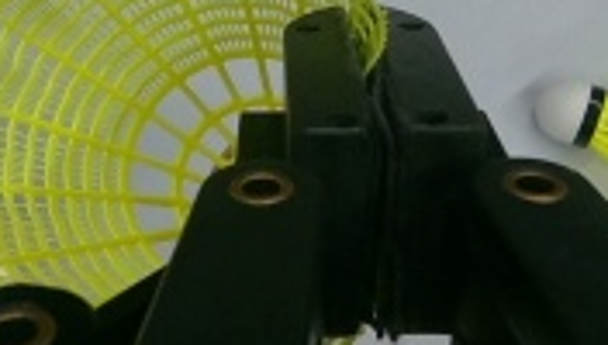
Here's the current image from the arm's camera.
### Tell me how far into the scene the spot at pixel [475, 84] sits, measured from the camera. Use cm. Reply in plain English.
I'd say 32.3 centimetres.

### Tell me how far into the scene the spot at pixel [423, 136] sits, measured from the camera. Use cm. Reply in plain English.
I'd say 8.6 centimetres.

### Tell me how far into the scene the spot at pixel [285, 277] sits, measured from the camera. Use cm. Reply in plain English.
I'd say 6.7 centimetres.

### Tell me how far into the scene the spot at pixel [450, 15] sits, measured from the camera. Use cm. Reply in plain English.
I'd say 32.8 centimetres.

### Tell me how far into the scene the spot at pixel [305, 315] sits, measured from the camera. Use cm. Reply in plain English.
I'd say 6.3 centimetres.

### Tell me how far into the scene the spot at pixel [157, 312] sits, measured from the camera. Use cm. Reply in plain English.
I'd say 6.3 centimetres.

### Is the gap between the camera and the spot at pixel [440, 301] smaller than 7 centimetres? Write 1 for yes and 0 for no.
0

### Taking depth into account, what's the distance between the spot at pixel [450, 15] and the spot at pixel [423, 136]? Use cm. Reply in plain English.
Approximately 25.6 centimetres.

